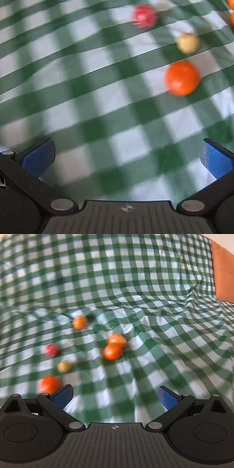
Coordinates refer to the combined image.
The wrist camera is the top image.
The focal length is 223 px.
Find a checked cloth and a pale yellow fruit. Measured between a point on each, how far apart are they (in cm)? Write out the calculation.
Checked cloth: at (46, 6), depth: about 30.9 cm
Pale yellow fruit: at (188, 42), depth: about 24.8 cm
Gap in the image plane: about 20.8 cm
Depth gap = 30.9 - 24.8 = 6.1 cm
Total distance = sqrt(gap in the image plane^2 + depth gap^2) = sqrt(20.8^2 + 6.1^2) = 21.7 cm
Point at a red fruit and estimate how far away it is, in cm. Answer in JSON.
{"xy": [144, 16], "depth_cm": 26.8}
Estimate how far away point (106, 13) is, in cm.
29.4
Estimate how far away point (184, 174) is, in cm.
19.2
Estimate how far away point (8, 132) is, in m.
0.217
